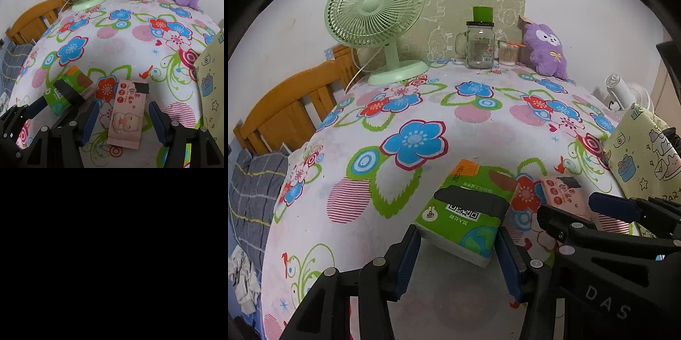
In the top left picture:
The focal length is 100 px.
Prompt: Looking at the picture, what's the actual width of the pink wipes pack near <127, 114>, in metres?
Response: 0.039 m.

